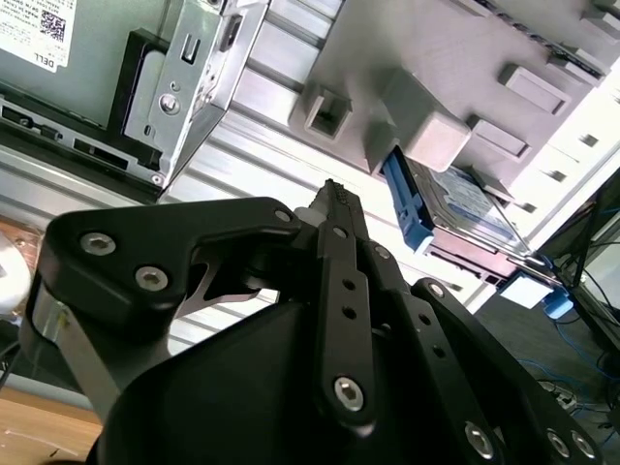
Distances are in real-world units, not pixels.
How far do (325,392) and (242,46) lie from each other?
11.90 inches

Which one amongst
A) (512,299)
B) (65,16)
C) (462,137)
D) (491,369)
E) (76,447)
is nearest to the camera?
(491,369)

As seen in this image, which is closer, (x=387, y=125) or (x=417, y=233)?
(x=417, y=233)

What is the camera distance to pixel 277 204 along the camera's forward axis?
118 mm

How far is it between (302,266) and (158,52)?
4.70 inches

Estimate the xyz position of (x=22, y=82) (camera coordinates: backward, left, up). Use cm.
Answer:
(-18.2, 13.7, 7.1)

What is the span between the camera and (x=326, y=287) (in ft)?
0.292

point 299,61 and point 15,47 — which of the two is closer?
point 15,47

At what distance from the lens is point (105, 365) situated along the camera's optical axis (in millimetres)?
66

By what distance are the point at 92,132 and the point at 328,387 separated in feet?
0.601

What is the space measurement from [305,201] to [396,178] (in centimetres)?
12.5

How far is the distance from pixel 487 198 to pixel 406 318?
0.264 metres

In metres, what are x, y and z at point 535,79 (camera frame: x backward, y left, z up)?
(-0.305, -0.182, 0.121)

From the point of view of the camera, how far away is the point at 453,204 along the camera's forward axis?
0.856ft

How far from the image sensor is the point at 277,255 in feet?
0.359

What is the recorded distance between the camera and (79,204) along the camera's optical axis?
15.76 inches

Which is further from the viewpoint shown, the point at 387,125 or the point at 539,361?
the point at 539,361

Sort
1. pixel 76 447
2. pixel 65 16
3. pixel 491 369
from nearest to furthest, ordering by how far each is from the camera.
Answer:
1. pixel 491 369
2. pixel 65 16
3. pixel 76 447

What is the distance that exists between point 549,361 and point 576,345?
136mm

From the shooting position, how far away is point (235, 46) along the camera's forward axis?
0.991 feet

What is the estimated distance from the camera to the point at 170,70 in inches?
6.53

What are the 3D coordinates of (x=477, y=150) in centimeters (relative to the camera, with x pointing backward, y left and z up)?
(-34.7, -15.3, 7.2)

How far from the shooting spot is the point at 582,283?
124.0cm
